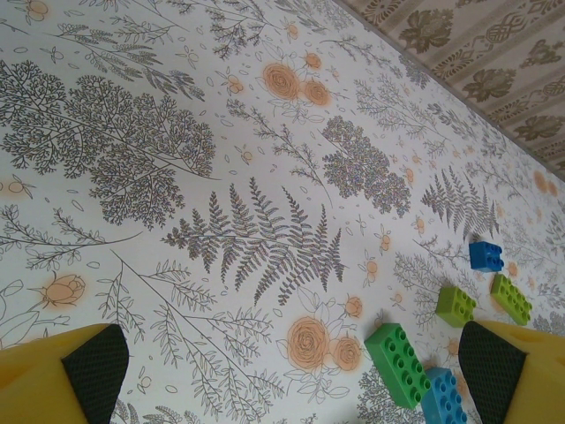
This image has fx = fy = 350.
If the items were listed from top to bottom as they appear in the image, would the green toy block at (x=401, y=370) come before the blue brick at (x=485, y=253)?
no
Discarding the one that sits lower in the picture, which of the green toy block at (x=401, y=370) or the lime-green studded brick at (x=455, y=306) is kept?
the lime-green studded brick
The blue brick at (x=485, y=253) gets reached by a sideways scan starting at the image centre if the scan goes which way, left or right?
right
